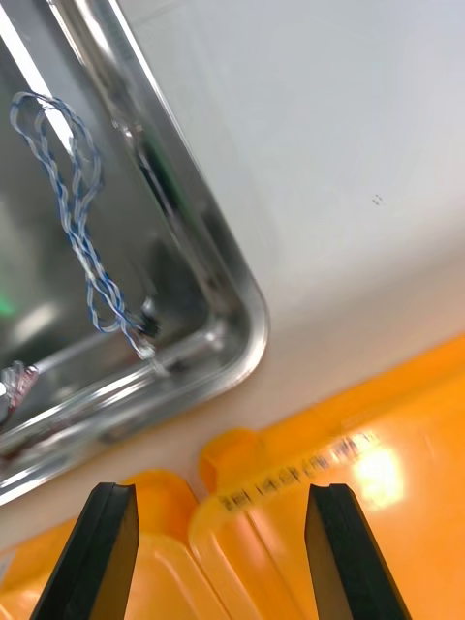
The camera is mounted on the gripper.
### Compare the depth of the point at <212, 498> and the point at <74, 371>. Which is farther?
1: the point at <212, 498> 2: the point at <74, 371>
2

### Compare the depth of the point at <298, 111> and the point at <114, 476>. Which is farther?
1: the point at <114, 476> 2: the point at <298, 111>
1

### Compare the depth of the point at <401, 303> and the point at <22, 55>. Which is farther?
1: the point at <22, 55> 2: the point at <401, 303>
2

### What's the z-distance of the point at <272, 375> from the camera?
1: 13 centimetres 2: 7 centimetres 3: 24 centimetres 4: 46 centimetres
3

### Say how far the point at <74, 371> is from the point at <212, 498>.
1: 11 centimetres 2: 22 centimetres
1

### Measure the straight-line distance from the point at <114, 476> to the point at <272, 375>.
1: 12 centimetres 2: 6 centimetres
1

